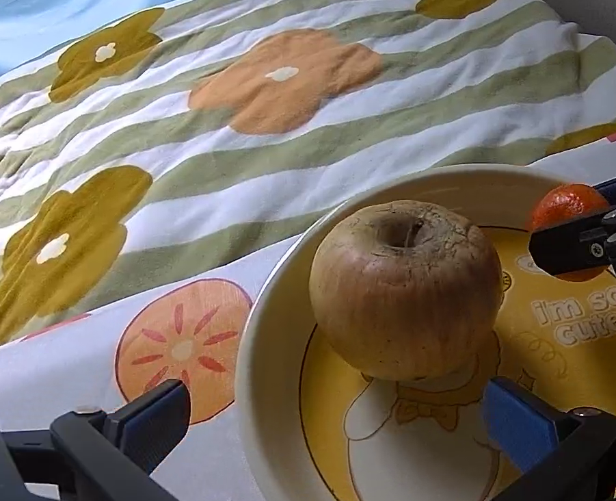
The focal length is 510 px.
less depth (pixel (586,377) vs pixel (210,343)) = pixel (586,377)
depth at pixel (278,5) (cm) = 89
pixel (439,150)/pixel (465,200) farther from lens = pixel (439,150)
